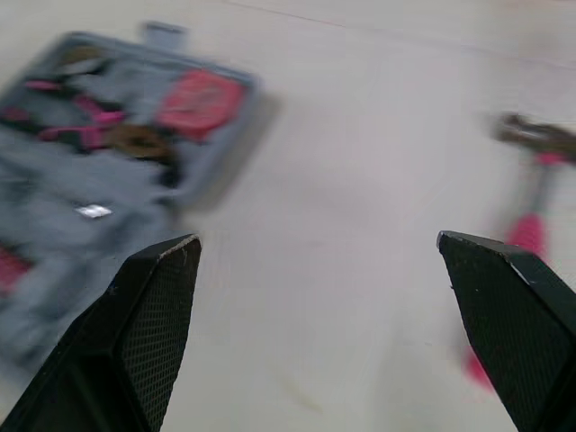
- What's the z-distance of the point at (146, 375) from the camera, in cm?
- Roughly 6.4 centimeters from the viewpoint.
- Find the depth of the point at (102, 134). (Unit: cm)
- It's 26.0 centimeters away.
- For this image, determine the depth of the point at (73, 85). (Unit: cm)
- 29.5 centimeters, roughly.
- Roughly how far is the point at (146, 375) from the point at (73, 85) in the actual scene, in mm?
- They're about 314 millimeters apart.
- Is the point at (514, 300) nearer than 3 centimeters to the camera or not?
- No
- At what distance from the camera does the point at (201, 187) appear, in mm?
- 239 millimeters, roughly.
